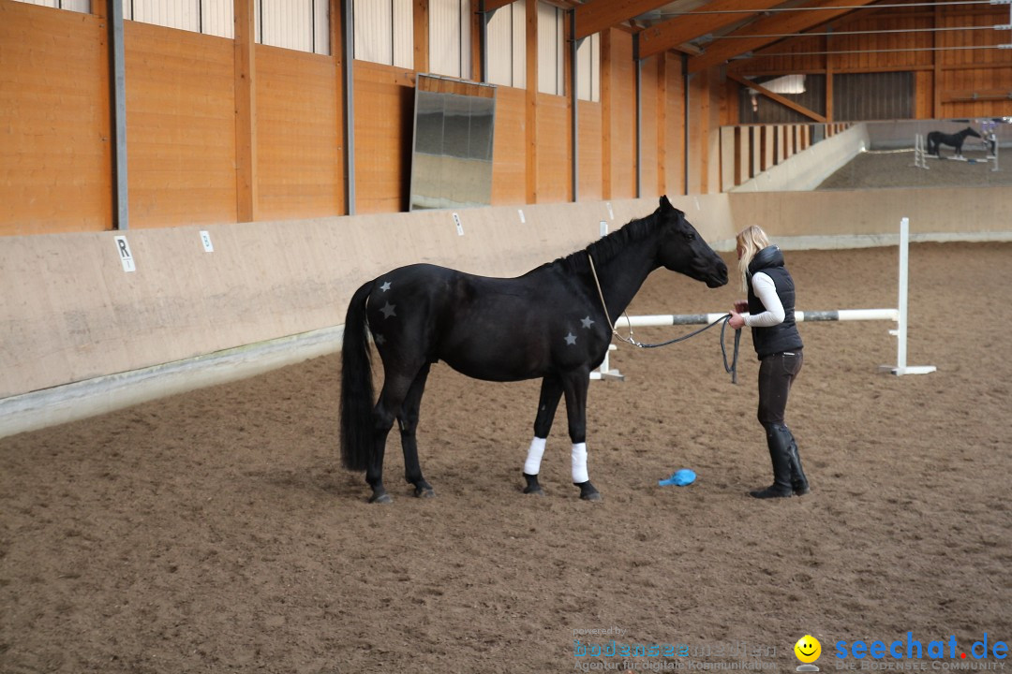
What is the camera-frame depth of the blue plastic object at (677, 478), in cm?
621.1
